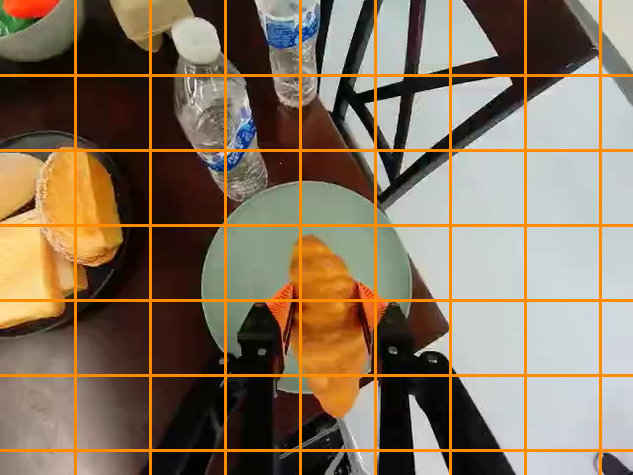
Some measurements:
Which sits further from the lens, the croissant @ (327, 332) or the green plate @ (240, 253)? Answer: the green plate
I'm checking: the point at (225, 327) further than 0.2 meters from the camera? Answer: yes
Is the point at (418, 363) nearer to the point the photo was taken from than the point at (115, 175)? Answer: yes
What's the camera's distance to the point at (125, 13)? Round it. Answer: 0.29 meters
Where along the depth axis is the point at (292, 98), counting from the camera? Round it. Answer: 0.33 meters
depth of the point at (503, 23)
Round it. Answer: 0.31 meters
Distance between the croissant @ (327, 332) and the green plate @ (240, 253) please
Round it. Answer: 0.18 meters
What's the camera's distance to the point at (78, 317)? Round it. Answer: 0.27 meters
